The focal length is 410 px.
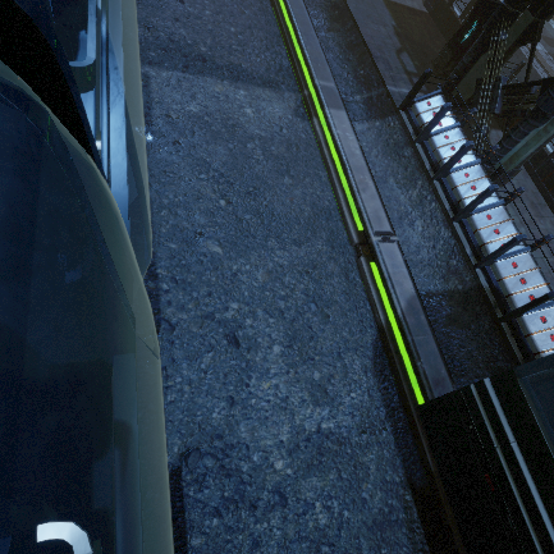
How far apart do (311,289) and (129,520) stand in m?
5.65

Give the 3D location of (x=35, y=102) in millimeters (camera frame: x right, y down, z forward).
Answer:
(-774, -566, 1346)

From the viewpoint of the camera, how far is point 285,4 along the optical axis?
39.1 ft

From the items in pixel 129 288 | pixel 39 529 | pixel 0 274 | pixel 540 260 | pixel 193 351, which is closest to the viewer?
pixel 39 529

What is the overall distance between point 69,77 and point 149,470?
5.55 m

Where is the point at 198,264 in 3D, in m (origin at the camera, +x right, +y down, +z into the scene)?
(-1.40, -0.26, 7.66)

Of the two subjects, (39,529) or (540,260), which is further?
(540,260)

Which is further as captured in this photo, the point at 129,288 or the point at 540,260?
the point at 540,260

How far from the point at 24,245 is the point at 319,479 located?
238 inches

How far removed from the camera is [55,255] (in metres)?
1.99

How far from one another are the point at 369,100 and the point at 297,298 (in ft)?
21.8

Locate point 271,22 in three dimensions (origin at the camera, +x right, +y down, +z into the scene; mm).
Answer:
(-144, -8045, 12348)

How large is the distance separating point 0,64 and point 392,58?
12.8 meters

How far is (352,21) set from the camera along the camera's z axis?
1216cm

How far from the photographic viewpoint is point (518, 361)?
7610 millimetres

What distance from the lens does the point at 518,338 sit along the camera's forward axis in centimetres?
773

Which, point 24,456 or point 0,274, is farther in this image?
point 24,456

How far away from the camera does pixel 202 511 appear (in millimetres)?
5968

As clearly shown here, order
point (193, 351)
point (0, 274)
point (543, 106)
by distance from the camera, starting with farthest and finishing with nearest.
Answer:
point (543, 106), point (193, 351), point (0, 274)

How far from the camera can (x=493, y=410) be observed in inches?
191

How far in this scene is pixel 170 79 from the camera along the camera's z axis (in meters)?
9.66

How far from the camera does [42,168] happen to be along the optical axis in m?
1.48

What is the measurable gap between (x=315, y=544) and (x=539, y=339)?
534 cm
